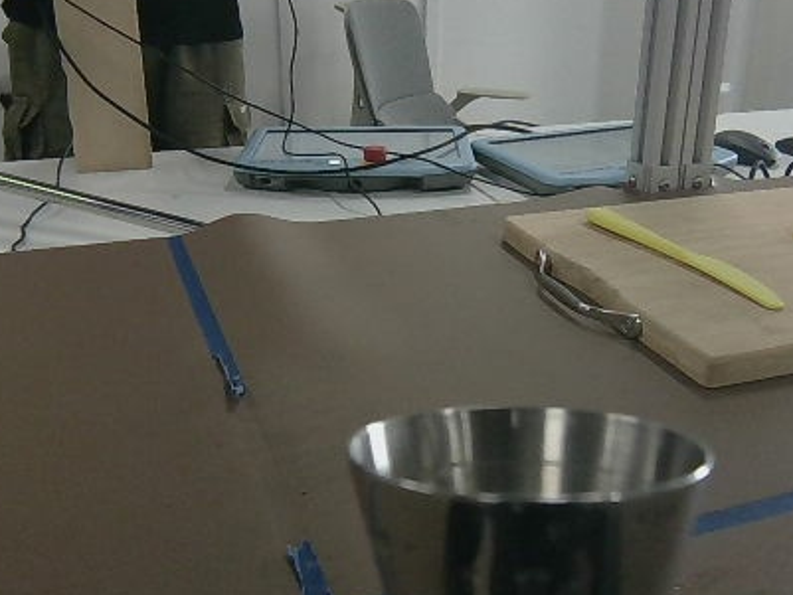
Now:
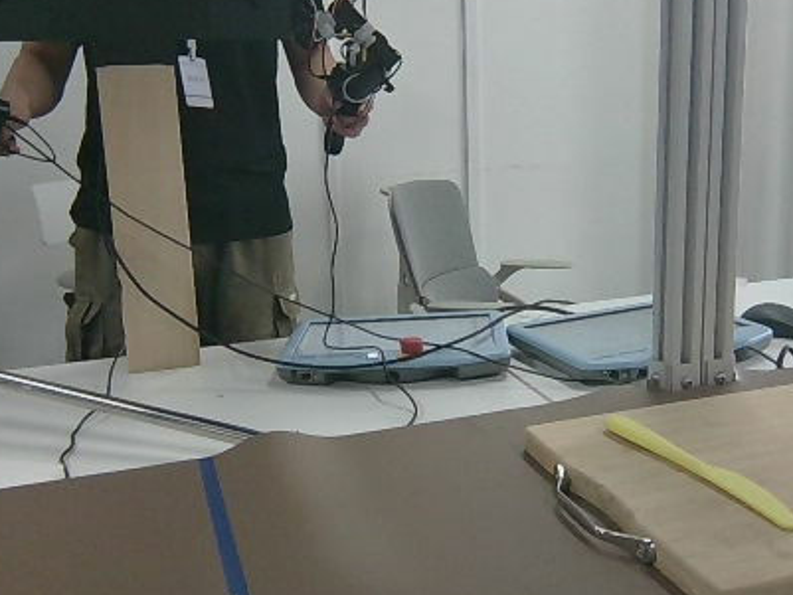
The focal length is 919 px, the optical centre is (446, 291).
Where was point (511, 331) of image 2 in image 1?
[475, 146]
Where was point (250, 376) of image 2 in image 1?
[205, 180]
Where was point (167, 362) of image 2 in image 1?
[117, 163]
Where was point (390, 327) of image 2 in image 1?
[352, 137]
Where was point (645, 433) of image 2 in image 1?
[628, 225]
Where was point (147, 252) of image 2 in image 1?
[93, 44]
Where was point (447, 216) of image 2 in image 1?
[405, 38]
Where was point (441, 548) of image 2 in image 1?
[426, 320]
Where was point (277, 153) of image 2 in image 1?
out of view
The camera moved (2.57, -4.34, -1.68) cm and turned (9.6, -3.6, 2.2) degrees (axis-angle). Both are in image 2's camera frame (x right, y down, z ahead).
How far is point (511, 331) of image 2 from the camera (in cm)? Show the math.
Match in image 1: (475, 146)
Lens distortion: small
With the camera's turn undone = (475, 146) rotated by (-9.6, 3.6, -2.2) degrees = (530, 299)
Disparity in y = 299 − 331 = -32 px
Pixels from centre = 299 − 291 = 8 px
Depth = (focal length × move down − pixels from centre × move ahead) / disparity = (919 × (-4.34) − 8 × (-1.68)) / (-32) = (-3988.46 − (-13.44)) / (-32) = -3975.02 / (-32) = 124.2 cm
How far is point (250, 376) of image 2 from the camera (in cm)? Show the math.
Match in image 1: (205, 180)
Lens distortion: small
With the camera's turn undone = (205, 180) rotated by (-9.6, 3.6, -2.2) degrees = (266, 343)
Disparity in y = 343 − 376 = -33 px
Pixels from centre = 343 − 291 = 52 px
Depth = (focal length × move down − pixels from centre × move ahead) / disparity = (919 × (-4.34) − 52 × (-1.68)) / (-33) = (-3988.46 − (-87.36)) / (-33) = -3901.1 / (-33) = 118.2 cm
